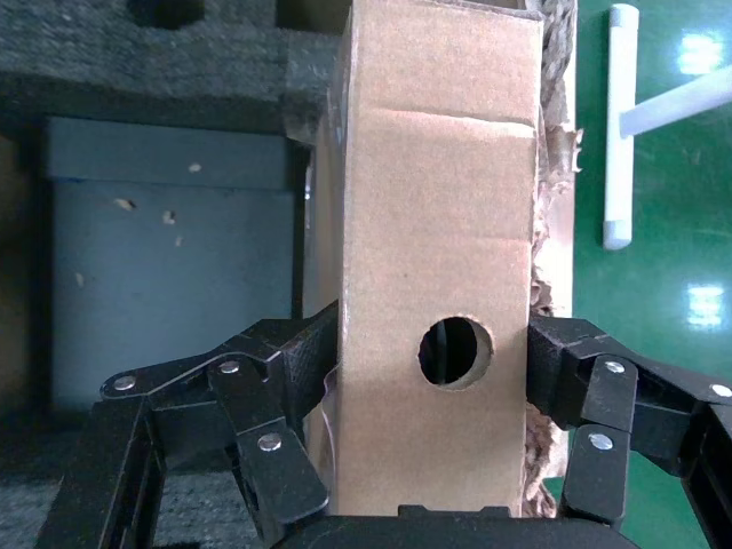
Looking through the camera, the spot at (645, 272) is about 1089mm away.
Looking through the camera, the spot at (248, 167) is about 398mm away.
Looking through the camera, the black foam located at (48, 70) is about 288mm away.
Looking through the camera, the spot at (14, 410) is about 363mm away.
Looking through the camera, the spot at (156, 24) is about 304mm away.
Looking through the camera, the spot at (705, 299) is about 1124mm away.
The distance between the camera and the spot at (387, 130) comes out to 126mm.
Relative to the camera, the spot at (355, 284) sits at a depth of 126mm.
